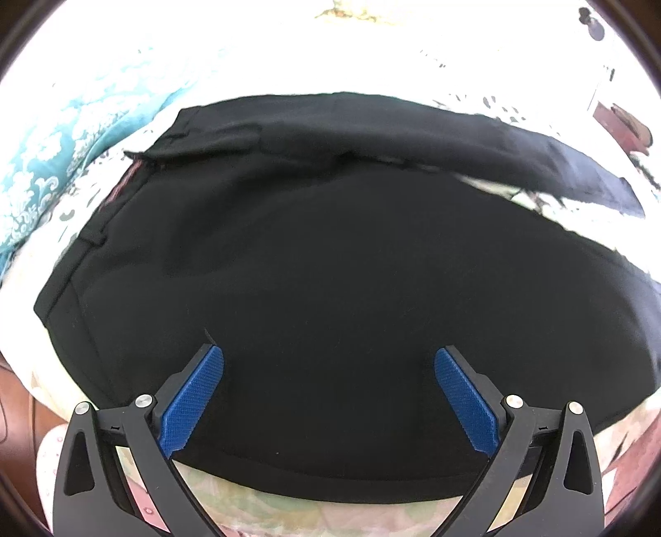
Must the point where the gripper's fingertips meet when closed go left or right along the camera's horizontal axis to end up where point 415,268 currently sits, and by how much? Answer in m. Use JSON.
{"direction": "right", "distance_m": 0.050}

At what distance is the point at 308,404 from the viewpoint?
0.341ft

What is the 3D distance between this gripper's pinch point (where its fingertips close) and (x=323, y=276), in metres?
0.034

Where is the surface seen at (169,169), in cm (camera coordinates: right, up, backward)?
(-14.2, 9.4, -18.4)

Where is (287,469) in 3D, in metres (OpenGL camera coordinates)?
(-0.018, -0.088, -0.089)

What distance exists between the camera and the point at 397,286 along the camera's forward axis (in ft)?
0.434

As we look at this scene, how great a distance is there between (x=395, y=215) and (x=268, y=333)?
0.344 ft

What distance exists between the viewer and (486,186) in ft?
0.643

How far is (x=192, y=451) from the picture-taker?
0.295 ft

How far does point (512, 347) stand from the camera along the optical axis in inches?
4.39

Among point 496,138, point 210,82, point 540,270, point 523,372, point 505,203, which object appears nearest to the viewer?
point 523,372

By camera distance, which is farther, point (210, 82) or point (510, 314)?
point (210, 82)

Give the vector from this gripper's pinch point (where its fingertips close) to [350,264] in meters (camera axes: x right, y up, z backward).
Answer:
(0.013, 0.039, -0.008)

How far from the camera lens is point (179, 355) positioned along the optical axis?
0.113 meters

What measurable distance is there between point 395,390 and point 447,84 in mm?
532

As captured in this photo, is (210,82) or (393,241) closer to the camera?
(393,241)

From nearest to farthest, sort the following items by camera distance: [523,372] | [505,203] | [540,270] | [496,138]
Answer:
[523,372] → [540,270] → [505,203] → [496,138]

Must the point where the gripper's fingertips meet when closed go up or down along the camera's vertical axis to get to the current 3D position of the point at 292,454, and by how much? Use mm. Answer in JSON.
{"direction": "down", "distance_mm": 46}

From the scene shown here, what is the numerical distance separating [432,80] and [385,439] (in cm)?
55.1

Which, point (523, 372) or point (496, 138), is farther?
point (496, 138)

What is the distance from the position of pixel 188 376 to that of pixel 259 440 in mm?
46

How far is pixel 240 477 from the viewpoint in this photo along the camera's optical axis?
0.086m

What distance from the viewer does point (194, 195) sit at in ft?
0.547

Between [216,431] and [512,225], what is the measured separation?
0.763 ft

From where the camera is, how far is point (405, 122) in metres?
0.245

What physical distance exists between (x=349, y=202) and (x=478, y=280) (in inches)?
3.75

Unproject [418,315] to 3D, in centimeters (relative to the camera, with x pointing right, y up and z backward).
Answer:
(4.7, -2.2, -12.4)
